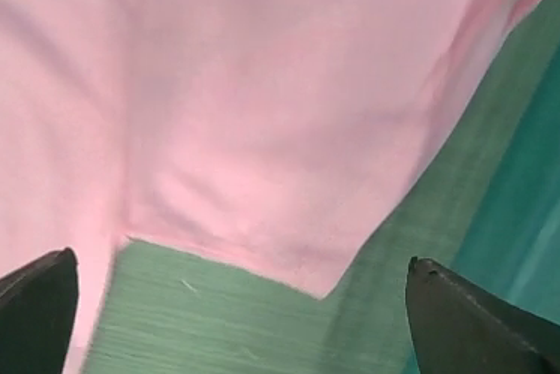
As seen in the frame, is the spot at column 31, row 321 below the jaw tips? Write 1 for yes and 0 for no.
1
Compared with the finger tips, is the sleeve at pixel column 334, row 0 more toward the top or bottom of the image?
top
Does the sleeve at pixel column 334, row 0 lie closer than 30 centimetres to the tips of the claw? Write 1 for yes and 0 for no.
1
